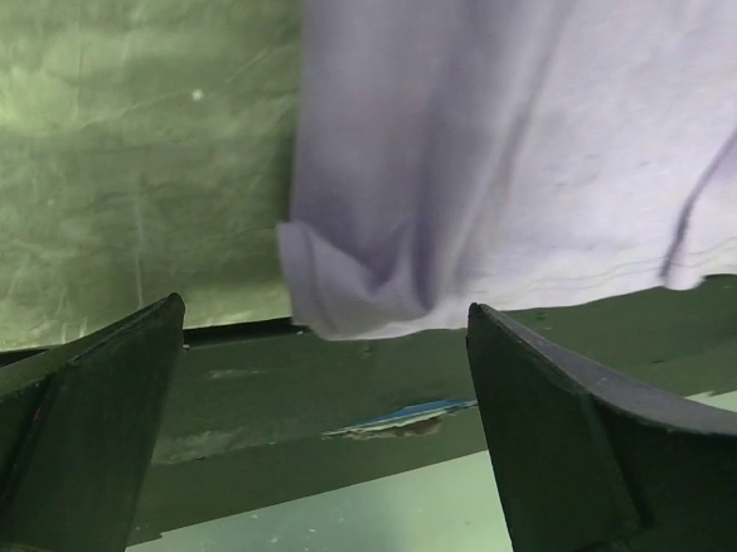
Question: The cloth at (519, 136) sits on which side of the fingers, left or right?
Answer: Right

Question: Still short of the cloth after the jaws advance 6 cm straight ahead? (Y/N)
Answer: N

